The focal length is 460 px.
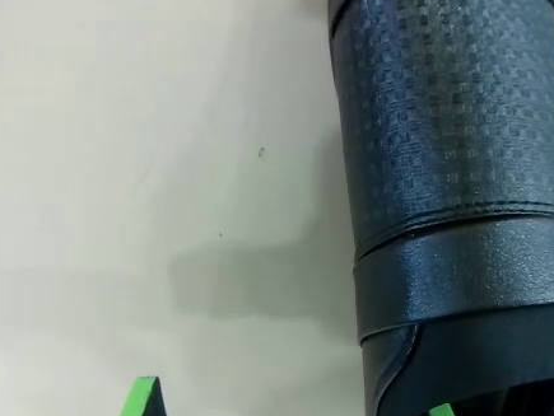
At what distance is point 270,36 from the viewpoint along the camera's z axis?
0.540 ft

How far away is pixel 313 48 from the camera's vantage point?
16.5cm

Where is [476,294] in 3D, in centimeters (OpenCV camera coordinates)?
(4.5, 1.9, 9.6)

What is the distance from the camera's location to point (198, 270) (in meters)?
0.20

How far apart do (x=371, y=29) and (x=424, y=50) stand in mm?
18

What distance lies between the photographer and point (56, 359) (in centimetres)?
22.0

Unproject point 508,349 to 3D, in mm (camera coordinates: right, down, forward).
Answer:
(52, 31, 91)

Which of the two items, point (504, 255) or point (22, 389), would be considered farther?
point (22, 389)

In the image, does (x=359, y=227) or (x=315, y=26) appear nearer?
(x=359, y=227)

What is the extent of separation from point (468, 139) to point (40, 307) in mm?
207

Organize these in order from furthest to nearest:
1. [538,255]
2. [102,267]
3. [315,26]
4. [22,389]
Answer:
[22,389], [102,267], [315,26], [538,255]

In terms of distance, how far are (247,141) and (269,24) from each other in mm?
46

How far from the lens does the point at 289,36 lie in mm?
164

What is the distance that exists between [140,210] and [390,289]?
0.390ft

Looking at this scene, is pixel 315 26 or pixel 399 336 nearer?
pixel 399 336

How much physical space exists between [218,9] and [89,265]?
125mm

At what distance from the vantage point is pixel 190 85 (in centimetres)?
17.2

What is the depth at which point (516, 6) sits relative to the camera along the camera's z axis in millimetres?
109

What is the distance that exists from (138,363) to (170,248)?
0.07m

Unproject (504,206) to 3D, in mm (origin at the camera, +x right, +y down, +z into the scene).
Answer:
(53, -1, 99)

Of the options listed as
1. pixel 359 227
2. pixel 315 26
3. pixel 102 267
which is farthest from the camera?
pixel 102 267

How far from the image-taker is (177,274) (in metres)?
0.20

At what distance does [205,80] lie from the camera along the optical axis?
6.76 inches
